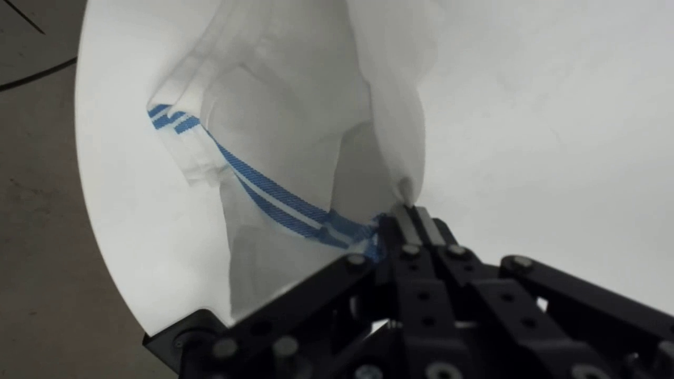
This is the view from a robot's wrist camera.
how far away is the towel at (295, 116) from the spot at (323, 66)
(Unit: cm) 4.9 cm.
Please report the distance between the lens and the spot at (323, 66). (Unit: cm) 32.5 cm.
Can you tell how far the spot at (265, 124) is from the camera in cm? 34.9 cm.
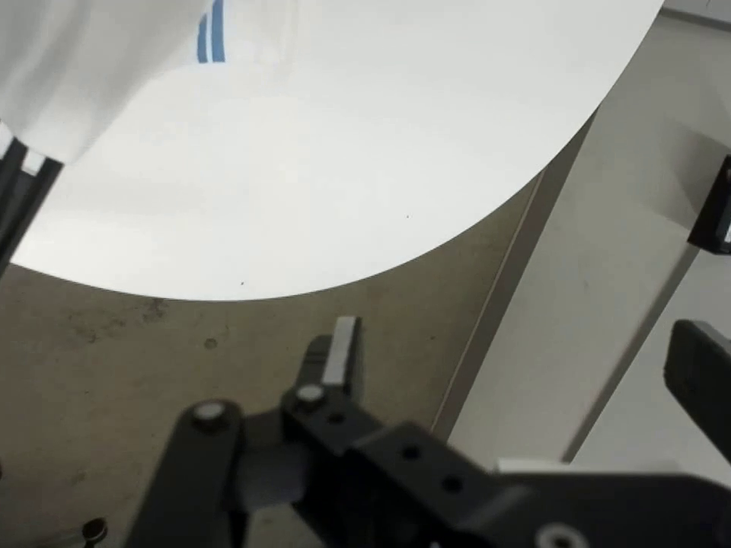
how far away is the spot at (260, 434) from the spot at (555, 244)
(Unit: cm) 158.3 cm.
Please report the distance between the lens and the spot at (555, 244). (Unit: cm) 158.5 cm.
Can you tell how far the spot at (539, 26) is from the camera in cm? 58.2 cm.
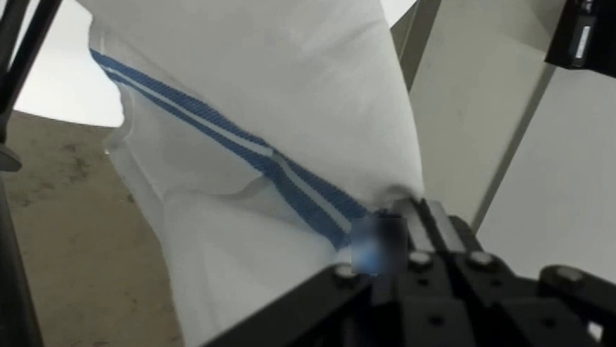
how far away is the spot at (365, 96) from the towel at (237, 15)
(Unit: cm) 5.1 cm.
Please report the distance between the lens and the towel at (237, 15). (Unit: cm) 17.5 cm.
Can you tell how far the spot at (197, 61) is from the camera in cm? 18.2 cm.
